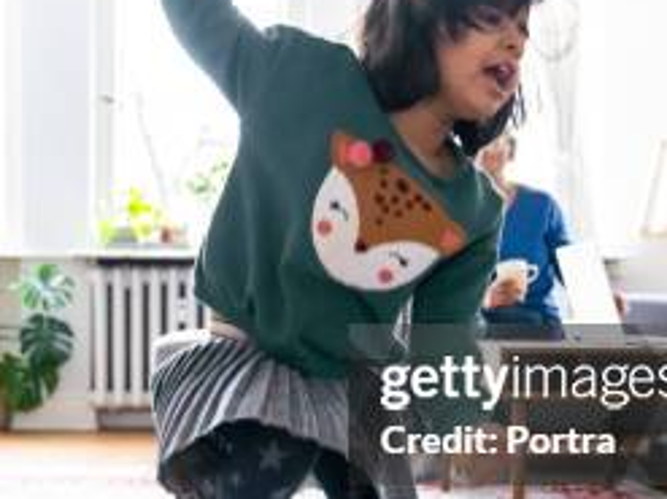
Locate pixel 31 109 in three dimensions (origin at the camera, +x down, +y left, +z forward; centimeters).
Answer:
(-62, 133, 554)

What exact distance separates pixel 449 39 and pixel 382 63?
78 millimetres

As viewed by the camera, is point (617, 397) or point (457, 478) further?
point (457, 478)

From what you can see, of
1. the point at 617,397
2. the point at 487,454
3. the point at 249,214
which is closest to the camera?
the point at 249,214

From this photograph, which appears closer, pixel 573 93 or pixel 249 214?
pixel 249 214

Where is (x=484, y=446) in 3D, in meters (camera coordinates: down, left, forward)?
(0.54, -0.41, 3.63)

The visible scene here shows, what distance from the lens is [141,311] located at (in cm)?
541

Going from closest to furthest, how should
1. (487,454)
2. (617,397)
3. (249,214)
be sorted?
1. (249,214)
2. (617,397)
3. (487,454)

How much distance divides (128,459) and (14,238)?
1.59 metres

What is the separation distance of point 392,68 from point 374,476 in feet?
1.48

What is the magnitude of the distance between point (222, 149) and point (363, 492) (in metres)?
4.29

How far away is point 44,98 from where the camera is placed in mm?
5548

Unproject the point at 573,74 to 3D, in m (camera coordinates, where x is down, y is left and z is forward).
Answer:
(-0.71, -0.96, 5.31)

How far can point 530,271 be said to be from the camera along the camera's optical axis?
3.48m

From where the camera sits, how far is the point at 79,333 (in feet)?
17.9

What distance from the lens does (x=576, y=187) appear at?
17.4ft

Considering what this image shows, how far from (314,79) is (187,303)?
13.2 ft

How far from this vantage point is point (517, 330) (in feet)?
11.3

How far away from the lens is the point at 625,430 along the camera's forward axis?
408cm

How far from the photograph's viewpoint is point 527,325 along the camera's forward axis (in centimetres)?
352

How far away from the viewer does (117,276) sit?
5.40 m

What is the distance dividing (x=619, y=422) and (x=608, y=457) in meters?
0.12

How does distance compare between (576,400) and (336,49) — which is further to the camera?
(576,400)
